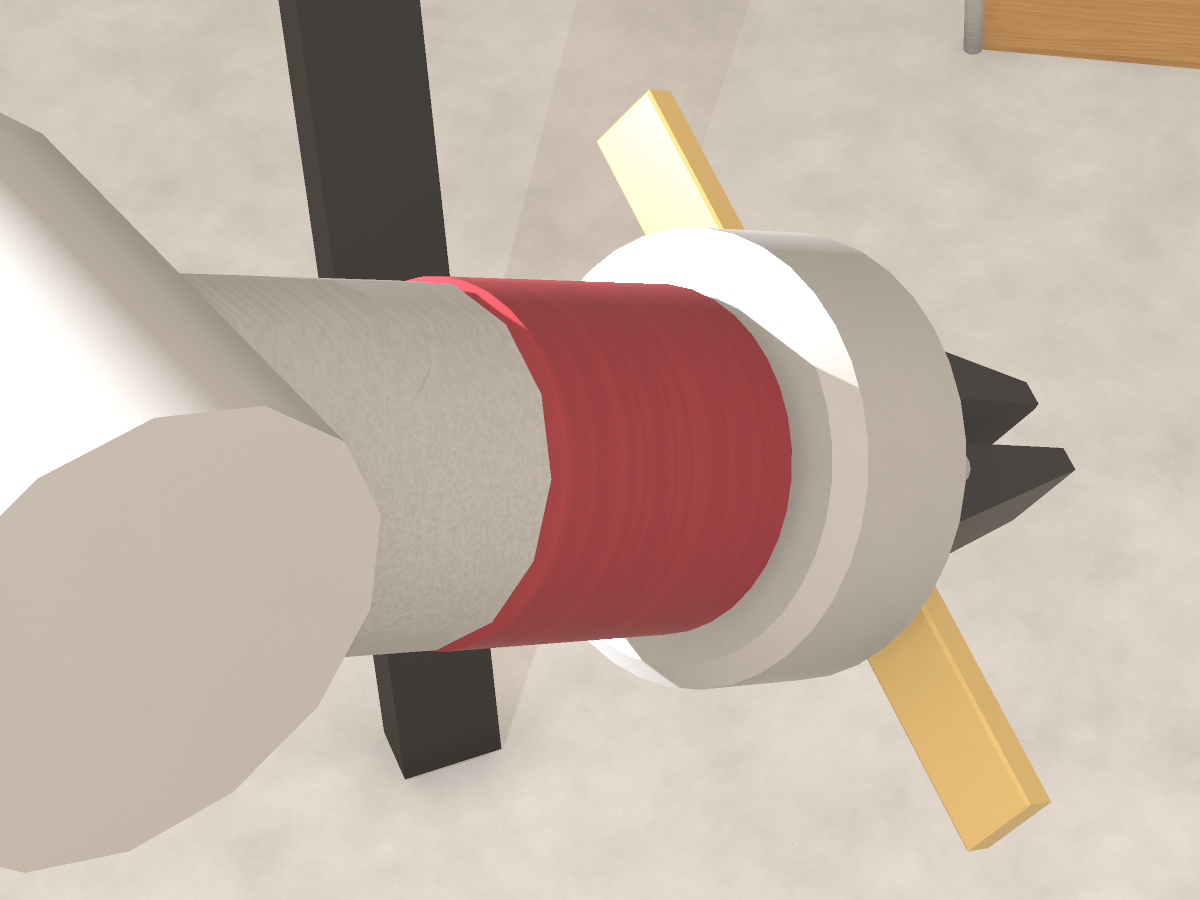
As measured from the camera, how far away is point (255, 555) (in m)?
0.397

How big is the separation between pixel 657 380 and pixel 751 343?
0.080 feet

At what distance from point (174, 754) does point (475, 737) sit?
4.949 ft

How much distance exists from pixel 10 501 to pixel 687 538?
0.417 feet

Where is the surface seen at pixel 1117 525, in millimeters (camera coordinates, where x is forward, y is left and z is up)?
(2028, -298, -44)

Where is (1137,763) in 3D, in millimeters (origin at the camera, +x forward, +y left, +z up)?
(1902, -291, -169)

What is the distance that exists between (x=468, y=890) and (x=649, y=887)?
0.096 metres

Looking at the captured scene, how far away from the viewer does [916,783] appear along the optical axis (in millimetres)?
1899

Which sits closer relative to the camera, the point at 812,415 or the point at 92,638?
the point at 92,638

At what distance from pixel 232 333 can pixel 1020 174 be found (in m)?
1.877

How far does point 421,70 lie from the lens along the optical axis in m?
1.591

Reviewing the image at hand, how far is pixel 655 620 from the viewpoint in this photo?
0.484m

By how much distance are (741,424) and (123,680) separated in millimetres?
114

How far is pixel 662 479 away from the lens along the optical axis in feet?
1.528

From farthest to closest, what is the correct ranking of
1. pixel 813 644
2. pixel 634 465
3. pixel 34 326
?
pixel 813 644 > pixel 634 465 > pixel 34 326

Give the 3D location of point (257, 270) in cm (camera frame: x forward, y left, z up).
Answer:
(222.2, 21.6, 11.3)

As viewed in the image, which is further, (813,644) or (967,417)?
(967,417)

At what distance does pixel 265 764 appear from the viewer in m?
1.932

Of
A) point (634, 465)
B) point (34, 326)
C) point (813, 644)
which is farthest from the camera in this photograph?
point (813, 644)

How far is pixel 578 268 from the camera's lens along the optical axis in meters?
2.208

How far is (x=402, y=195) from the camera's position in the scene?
1637mm

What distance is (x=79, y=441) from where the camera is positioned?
0.373m
